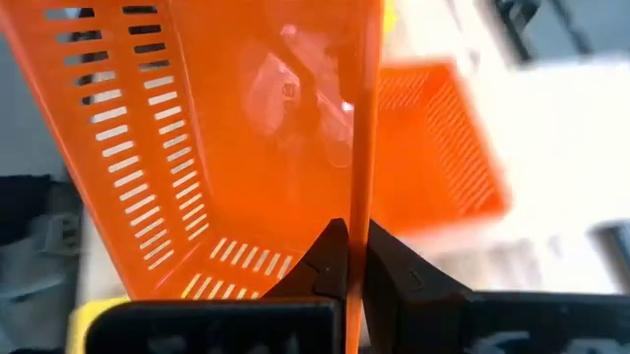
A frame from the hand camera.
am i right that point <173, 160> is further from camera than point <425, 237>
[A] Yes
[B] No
B
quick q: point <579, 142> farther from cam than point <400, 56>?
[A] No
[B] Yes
A
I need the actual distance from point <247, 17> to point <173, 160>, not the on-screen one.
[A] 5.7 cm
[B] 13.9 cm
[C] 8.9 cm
C
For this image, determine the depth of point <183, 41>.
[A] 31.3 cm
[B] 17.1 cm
B
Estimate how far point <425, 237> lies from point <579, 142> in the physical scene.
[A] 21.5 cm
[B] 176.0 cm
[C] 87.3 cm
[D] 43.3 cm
A
